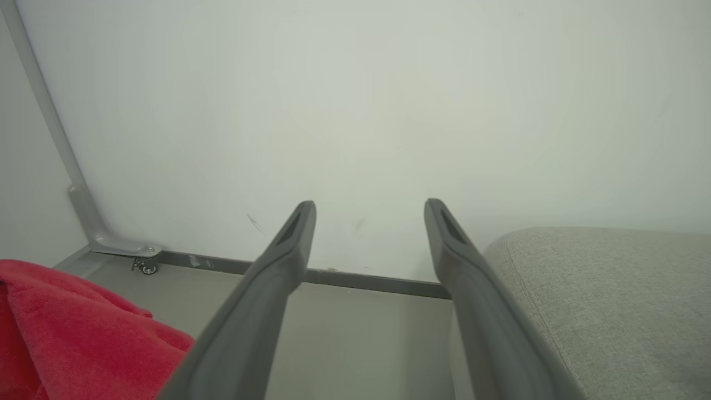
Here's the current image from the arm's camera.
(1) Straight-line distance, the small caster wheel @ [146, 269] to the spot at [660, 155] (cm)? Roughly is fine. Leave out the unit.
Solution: 125
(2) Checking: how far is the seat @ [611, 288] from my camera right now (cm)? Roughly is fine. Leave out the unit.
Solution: 26
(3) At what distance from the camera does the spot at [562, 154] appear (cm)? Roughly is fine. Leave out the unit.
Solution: 51
